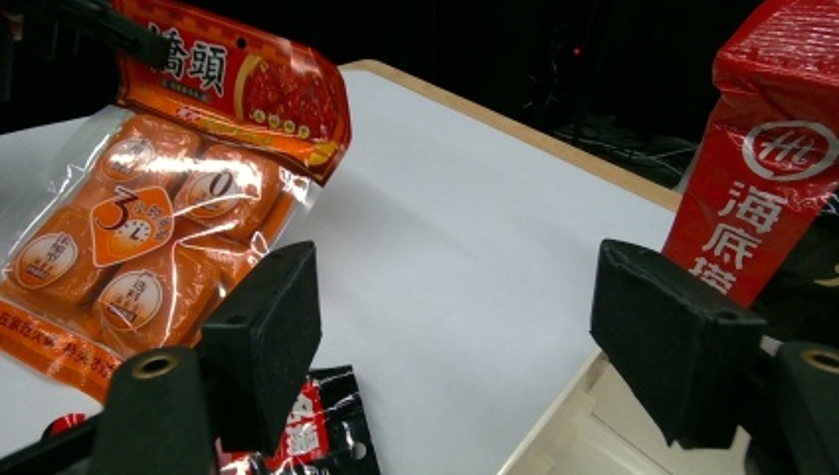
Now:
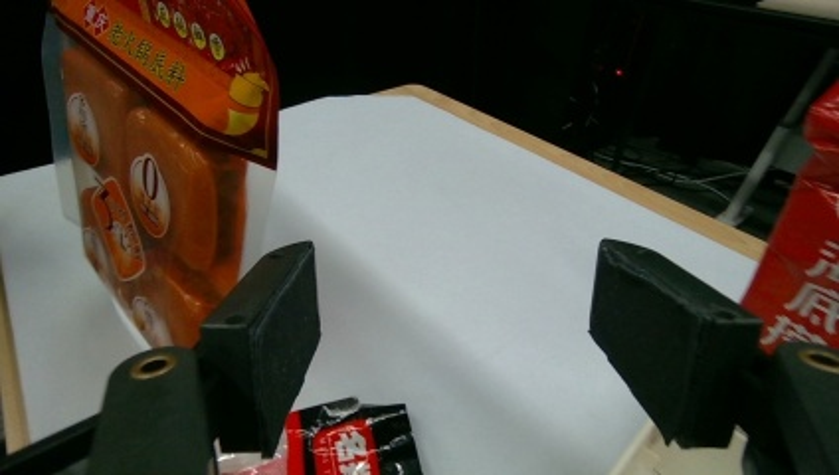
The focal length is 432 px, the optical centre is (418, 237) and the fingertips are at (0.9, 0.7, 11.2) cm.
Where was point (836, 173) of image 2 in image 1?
[741, 115]
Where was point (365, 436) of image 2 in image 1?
[311, 398]
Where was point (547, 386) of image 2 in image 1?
[493, 344]
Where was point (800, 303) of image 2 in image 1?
[714, 244]
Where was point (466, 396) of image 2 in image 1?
[413, 356]
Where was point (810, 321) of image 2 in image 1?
[722, 260]
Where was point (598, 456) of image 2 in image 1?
[536, 405]
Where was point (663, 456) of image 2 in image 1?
[598, 397]
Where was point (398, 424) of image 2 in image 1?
[345, 385]
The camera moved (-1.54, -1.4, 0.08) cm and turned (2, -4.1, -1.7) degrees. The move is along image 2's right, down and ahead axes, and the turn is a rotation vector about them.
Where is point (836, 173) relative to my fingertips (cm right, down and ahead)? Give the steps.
Match in image 1: (741, 115)
Lens distortion: small
Corrected for the turn = (741, 115) rotated by (-2, 4.1, 1.7) degrees = (792, 135)
Parallax in x = 792 - 836 = -44 px
Pixels from centre = 792 - 418 = 374 px
Depth = (focal length * move right - pixels from centre * move ahead) / parallax = (432 * (-1.54) - 374 * 0.08) / (-44) = (-665.28 - 29.92) / (-44) = -695.2 / (-44) = 15.8 cm
Right of the camera = (x - centre x) * depth / focal length = (836 - 418) * 15.8 / 432 = 15.3 cm
Down from the camera = (y - centre y) * depth / focal length = (173 - 237) * 15.8 / 432 = -2.3 cm
From the fingertips = (right, down, depth) - fingertips = (15.3, -2.3, 15.8) - (0.9, 0.7, 11.2) = (14.4, -3.0, 4.6) cm
Between the fingers? no
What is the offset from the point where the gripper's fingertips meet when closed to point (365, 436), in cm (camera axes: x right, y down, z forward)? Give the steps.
Match in image 1: (311, 398)
Lens distortion: small
Corrected for the turn = (311, 398) rotated by (-2, 4.1, 1.7) degrees = (337, 410)
Parallax in x = 337 - 365 = -28 px
Pixels from centre = 337 - 418 = -81 px
Depth = (focal length * move right - pixels from centre * move ahead) / parallax = (432 * (-1.54) - (-81) * 0.08) / (-28) = (-665.28 - (-6.48)) / (-28) = -658.8 / (-28) = 23.5 cm
Right of the camera = (x - centre x) * depth / focal length = (365 - 418) * 23.5 / 432 = -2.9 cm
Down from the camera = (y - centre y) * depth / focal length = (436 - 237) * 23.5 / 432 = 10.8 cm
From the fingertips = (right, down, depth) - fingertips = (-2.9, 10.8, 23.5) - (0.9, 0.7, 11.2) = (-3.8, 10.1, 12.3) cm
Between the fingers? no
